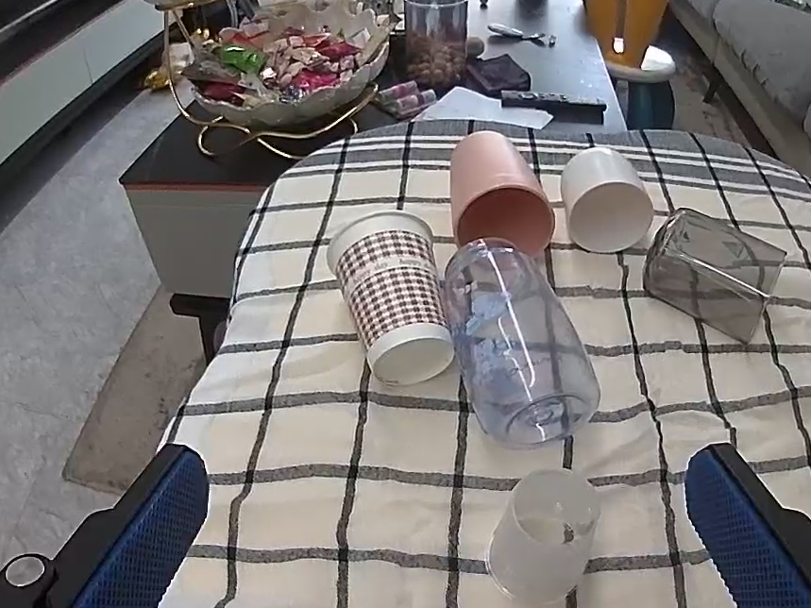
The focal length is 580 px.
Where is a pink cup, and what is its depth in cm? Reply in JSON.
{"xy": [498, 199], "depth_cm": 40.8}
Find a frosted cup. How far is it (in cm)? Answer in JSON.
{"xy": [545, 574], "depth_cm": 25.0}
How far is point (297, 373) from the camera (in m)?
0.363
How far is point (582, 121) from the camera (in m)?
0.800
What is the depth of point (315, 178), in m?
0.527
